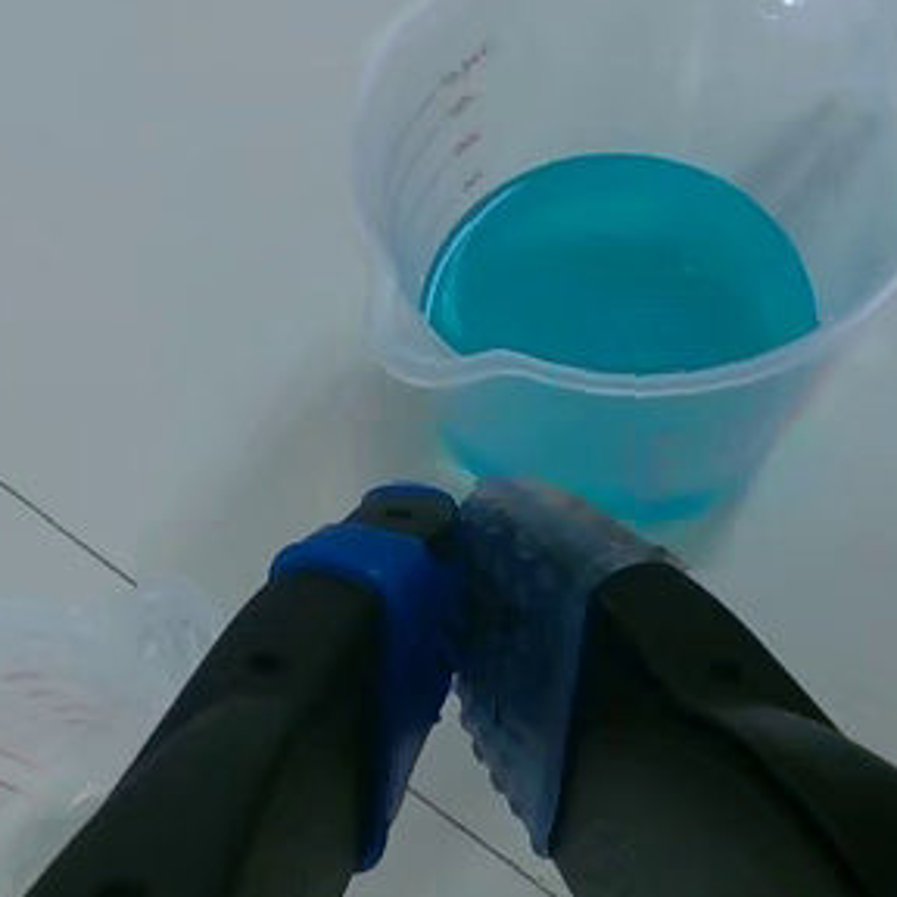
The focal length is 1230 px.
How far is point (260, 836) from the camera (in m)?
0.075
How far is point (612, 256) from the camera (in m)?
0.261
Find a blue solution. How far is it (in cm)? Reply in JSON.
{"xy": [630, 266], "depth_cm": 26.0}
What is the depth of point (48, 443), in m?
0.284
